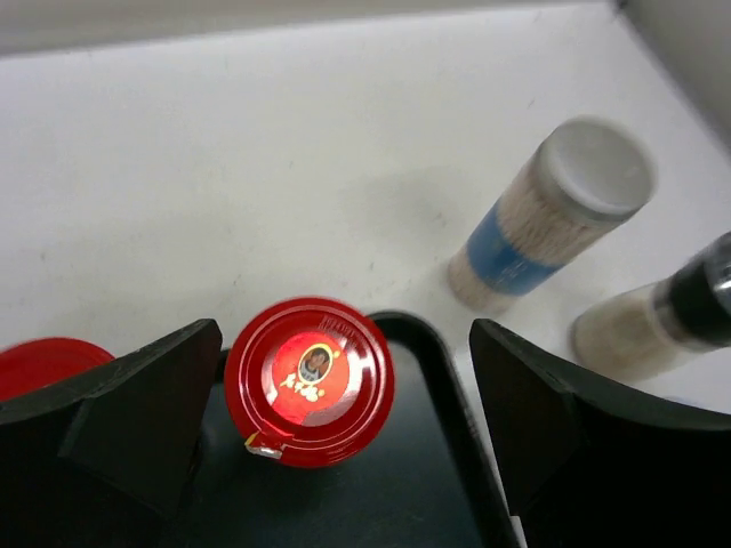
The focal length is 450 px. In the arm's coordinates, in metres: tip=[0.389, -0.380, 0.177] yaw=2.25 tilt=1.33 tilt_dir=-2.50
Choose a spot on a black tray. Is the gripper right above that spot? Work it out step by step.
Black tray: at (428, 468)
Where the gripper would land: (333, 353)
Offset right in the image ≈ 0.080 m
Offset up in the image ≈ -0.035 m
Image right, in the arm's axes = (cos(yaw), sin(yaw)) = (cos(2.25), sin(2.25)) = (-0.628, 0.778)
Image up, in the arm's axes = (-sin(yaw), cos(yaw)) = (-0.778, -0.628)
Move = offset right × image right + offset up × image up = 0.080 × (-0.628, 0.778) + (-0.035) × (-0.778, -0.628) = (-0.023, 0.084) m
New position = tip + move = (0.389, -0.380) + (-0.023, 0.084) = (0.366, -0.296) m
Distance to move = √((-0.023)² + 0.084²) = 0.087 m
Lined up (within 0.02 m)? 0.087 ≥ 0.02, so no
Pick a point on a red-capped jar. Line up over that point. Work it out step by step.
Red-capped jar: at (310, 380)
Where the gripper would land: (333, 353)
Offset right in the image ≈ -0.009 m
Offset up in the image ≈ -0.011 m
Image right, in the arm's axes = (cos(yaw), sin(yaw)) = (cos(2.25), sin(2.25)) = (-0.628, 0.778)
Image up, in the arm's axes = (-sin(yaw), cos(yaw)) = (-0.778, -0.628)
Move = offset right × image right + offset up × image up = -0.009 × (-0.628, 0.778) + (-0.011) × (-0.778, -0.628) = (0.014, 0.000) m
New position = tip + move = (0.389, -0.380) + (0.014, 0.000) = (0.403, -0.380) m
Distance to move = √(0.014² + 0.000²) = 0.014 m
Lined up before the move (within 0.02 m)? 0.014 < 0.02, so yes
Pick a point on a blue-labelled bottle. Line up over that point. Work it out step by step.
Blue-labelled bottle: at (554, 217)
Where the gripper would land: (333, 353)
Offset right in the image ≈ 0.113 m
Offset up in the image ≈ 0.077 m
Image right, in the arm's axes = (cos(yaw), sin(yaw)) = (cos(2.25), sin(2.25)) = (-0.628, 0.778)
Image up, in the arm's axes = (-sin(yaw), cos(yaw)) = (-0.778, -0.628)
Move = offset right × image right + offset up × image up = 0.113 × (-0.628, 0.778) + 0.077 × (-0.778, -0.628) = (-0.131, 0.040) m
New position = tip + move = (0.389, -0.380) + (-0.131, 0.040) = (0.258, -0.340) m
Distance to move = √((-0.131)² + 0.040²) = 0.137 m
Lined up before the move (within 0.02 m)? 0.137 ≥ 0.02, so no
